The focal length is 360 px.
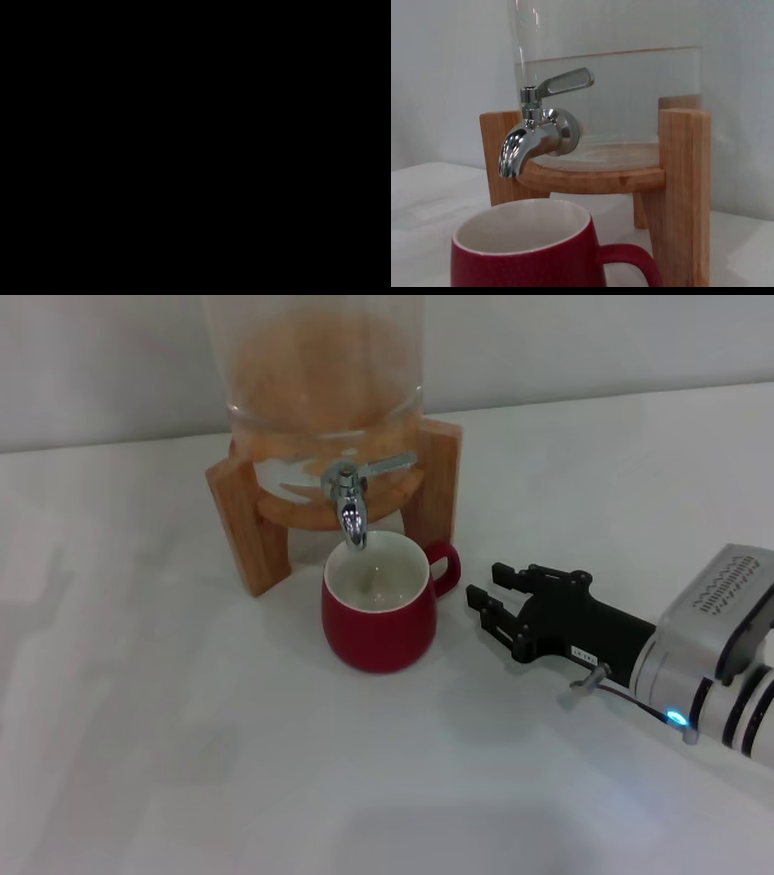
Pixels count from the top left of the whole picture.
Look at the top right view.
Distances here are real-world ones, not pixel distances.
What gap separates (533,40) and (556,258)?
5.88 inches

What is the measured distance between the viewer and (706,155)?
0.726 feet

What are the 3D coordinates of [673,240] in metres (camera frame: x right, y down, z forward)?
(0.059, 0.065, 0.247)

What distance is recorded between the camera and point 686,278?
9.53 inches

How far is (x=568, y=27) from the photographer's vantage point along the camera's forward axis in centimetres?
24.1

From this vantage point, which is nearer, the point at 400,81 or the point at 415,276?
the point at 415,276

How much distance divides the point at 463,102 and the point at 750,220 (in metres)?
0.52

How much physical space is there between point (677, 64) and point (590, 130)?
0.249 feet

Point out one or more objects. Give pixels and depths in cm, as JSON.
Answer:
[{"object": "faucet", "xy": [536, 133], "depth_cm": 22.6}]

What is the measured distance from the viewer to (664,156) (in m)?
0.24

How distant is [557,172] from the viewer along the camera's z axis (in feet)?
0.83

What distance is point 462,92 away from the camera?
0.67 m

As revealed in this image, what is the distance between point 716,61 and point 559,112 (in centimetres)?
22.3

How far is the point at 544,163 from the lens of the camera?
0.26 meters

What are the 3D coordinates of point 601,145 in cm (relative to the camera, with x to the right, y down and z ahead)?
(1.1, 0.0, 25.2)

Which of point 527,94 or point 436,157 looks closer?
point 527,94

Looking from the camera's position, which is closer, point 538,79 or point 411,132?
point 538,79

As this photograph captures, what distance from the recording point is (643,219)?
15.13 inches
